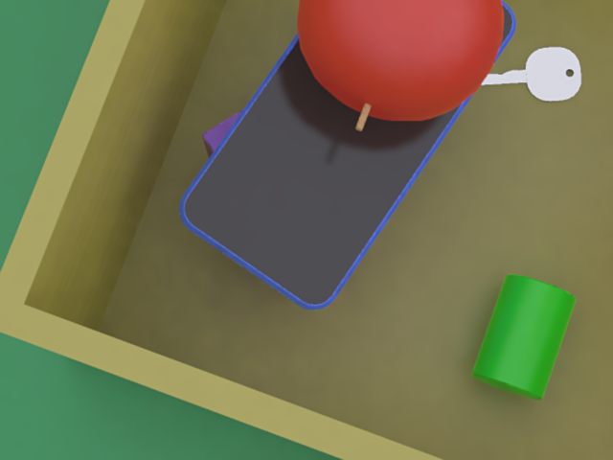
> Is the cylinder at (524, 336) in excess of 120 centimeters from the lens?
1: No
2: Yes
1
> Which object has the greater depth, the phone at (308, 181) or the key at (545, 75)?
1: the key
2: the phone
1
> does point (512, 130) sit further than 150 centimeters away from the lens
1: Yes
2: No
2
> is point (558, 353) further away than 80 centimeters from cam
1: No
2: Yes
1
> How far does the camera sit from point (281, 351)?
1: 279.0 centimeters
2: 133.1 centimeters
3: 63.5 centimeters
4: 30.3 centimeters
3
